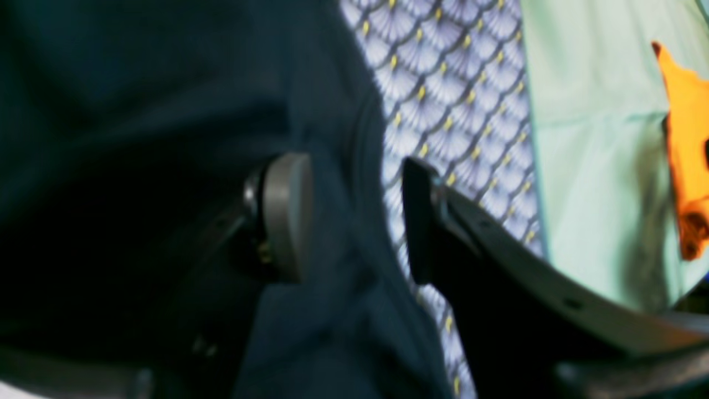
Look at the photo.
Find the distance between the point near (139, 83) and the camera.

Approximately 14.4 centimeters.

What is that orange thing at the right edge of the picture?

It looks like an orange shape, perhaps a printed design, on the pale green material, but I can't tell exactly what it is.

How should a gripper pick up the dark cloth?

Pinch a fold and lift gently

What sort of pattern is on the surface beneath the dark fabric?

Repeating scallop or fish-scale shapes

